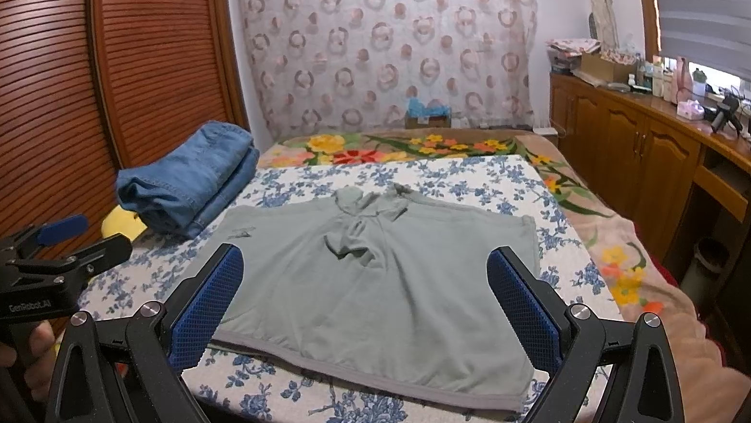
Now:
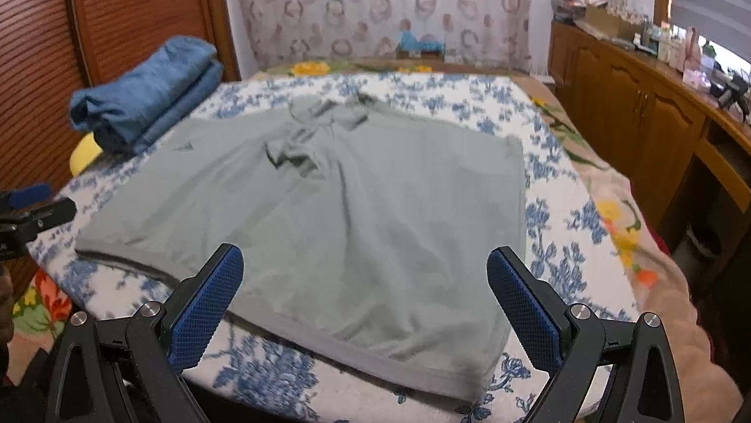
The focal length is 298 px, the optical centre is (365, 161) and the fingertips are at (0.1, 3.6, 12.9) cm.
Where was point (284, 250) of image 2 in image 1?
[363, 328]
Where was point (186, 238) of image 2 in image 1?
[275, 322]
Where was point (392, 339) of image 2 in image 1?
[456, 380]
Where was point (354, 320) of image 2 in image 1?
[427, 372]
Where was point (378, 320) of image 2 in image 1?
[444, 369]
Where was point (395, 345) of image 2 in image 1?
[459, 383]
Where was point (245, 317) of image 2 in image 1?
[343, 378]
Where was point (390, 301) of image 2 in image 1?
[450, 355]
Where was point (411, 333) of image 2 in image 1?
[468, 374]
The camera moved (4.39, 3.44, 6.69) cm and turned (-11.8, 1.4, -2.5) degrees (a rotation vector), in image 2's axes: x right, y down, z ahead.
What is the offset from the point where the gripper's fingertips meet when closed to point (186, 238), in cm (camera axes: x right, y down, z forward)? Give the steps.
Match in image 1: (275, 322)
Lens distortion: too large to triangulate
Estimated depth ≈ 21.2 cm
Right of the camera ≈ -15.1 cm
Down from the camera ≈ 6.5 cm
From the fingertips = (right, down, depth) - fingertips = (-15.1, 6.5, 21.2) - (0.1, 3.6, 12.9) = (-15.2, 2.9, 8.3) cm
Between the fingers? no
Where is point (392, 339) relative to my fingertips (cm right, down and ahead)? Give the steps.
Match in image 1: (456, 380)
Lens distortion: too large to triangulate
Estimated depth ≈ 13.8 cm
Right of the camera ≈ 1.4 cm
Down from the camera ≈ 9.5 cm
From the fingertips = (right, down, depth) - fingertips = (1.4, 9.5, 13.8) - (0.1, 3.6, 12.9) = (1.3, 5.9, 0.9) cm
Between the fingers? no
